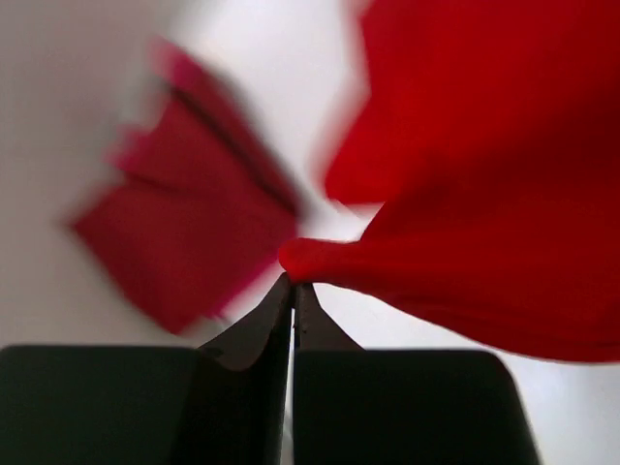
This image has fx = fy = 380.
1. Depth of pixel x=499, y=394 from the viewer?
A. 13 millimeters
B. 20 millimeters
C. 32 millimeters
C. 32 millimeters
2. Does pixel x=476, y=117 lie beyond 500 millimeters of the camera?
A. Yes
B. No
B. No
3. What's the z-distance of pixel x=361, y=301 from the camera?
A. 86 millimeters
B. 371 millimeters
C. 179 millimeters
B. 371 millimeters
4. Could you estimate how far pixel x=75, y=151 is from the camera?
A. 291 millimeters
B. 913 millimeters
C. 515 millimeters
C. 515 millimeters
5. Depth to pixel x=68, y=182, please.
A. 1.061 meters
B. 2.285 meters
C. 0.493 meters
C. 0.493 meters
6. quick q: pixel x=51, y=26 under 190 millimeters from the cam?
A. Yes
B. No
B. No
